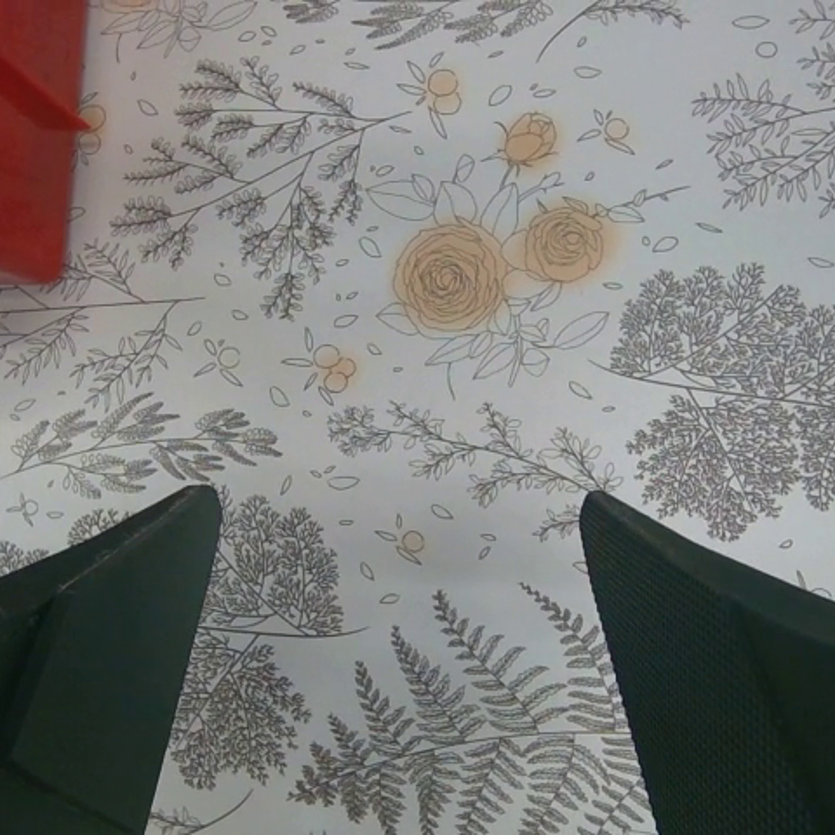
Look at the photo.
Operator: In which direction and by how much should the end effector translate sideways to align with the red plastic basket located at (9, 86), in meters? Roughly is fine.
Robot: 0.13 to the left
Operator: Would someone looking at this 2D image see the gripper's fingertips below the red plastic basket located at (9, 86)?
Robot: yes
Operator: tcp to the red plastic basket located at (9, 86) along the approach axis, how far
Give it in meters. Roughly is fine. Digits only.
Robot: 0.14
